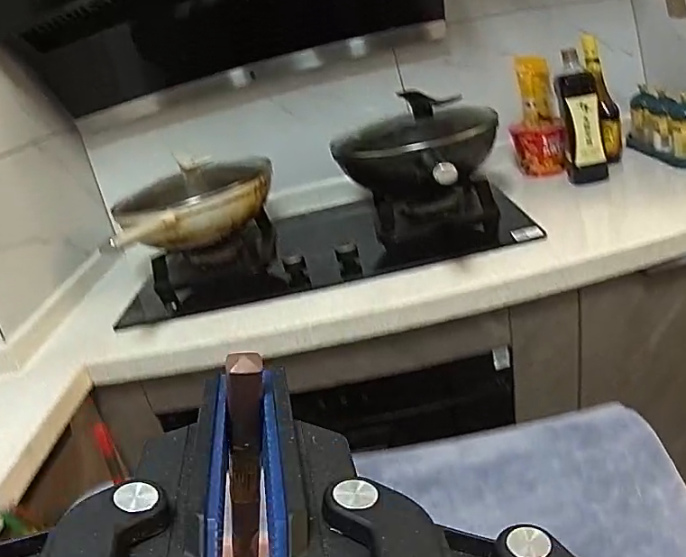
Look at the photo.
depth of point (59, 232)
(Unit: centimeters)
109.0 cm

What distance separates point (204, 34) from the camera? (Unit: centimeters)
107.3 cm

Quick one: depth of point (523, 453)? (Unit: centimeters)
55.3 cm

Point (284, 190) or point (448, 396): which one is farther away from the camera?
point (284, 190)

